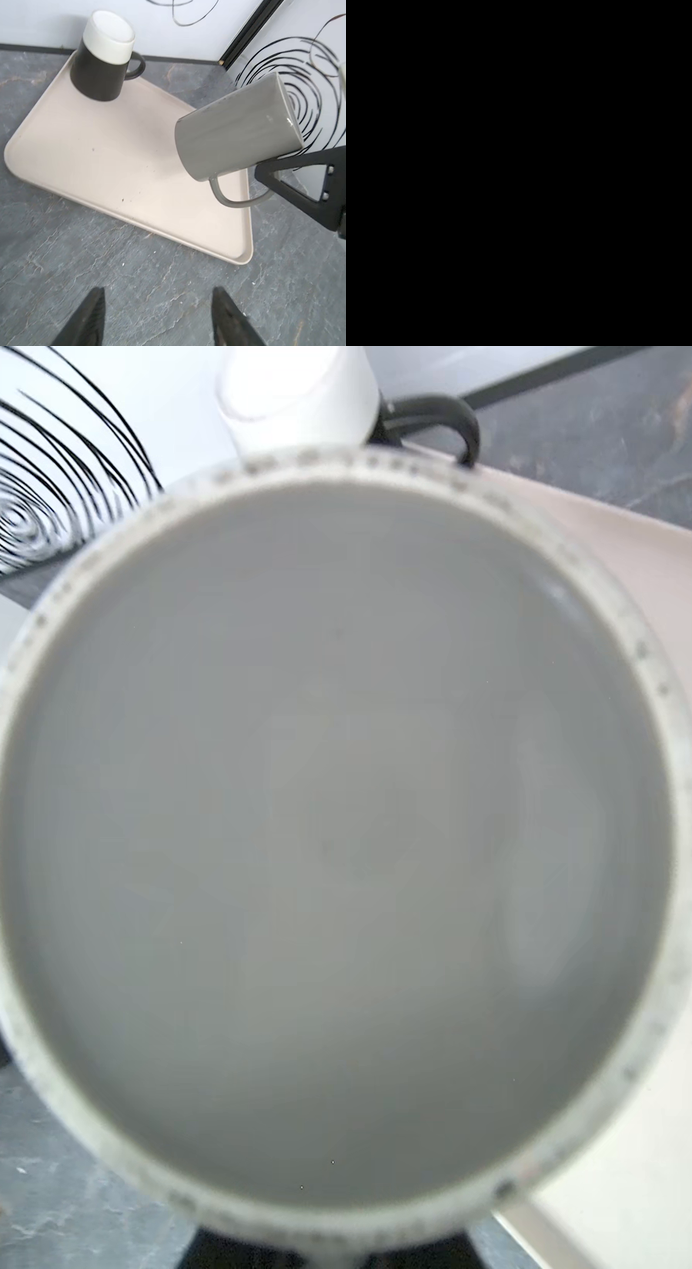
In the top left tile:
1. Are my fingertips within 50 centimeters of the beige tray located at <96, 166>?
Yes
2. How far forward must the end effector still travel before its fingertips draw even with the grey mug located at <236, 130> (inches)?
About 6.1 inches, forward only.
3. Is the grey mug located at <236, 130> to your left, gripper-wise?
No
